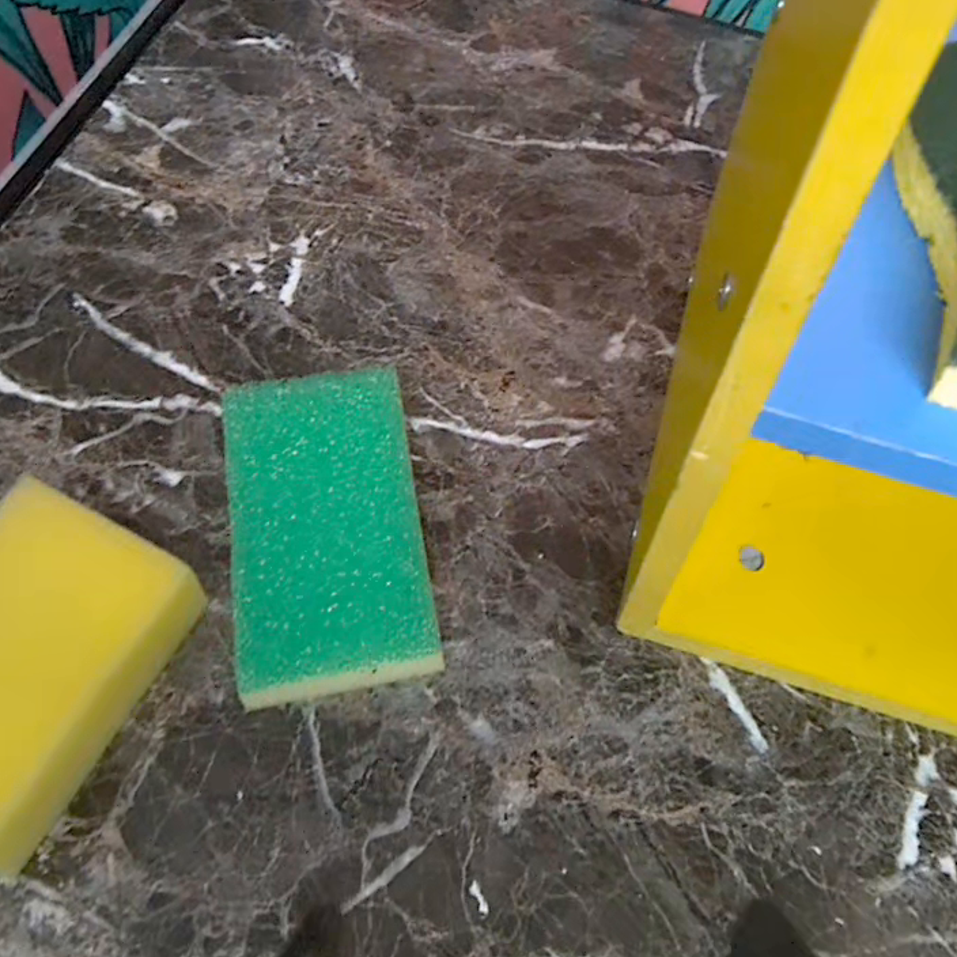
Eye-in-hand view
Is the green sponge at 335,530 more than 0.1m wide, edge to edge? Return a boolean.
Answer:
False
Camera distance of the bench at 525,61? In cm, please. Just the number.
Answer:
51.1
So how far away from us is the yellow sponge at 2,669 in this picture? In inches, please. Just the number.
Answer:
11.3
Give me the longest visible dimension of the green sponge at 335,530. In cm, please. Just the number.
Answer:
11.5
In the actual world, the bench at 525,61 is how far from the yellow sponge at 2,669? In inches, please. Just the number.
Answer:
15.0
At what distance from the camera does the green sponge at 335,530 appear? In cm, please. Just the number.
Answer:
33.1
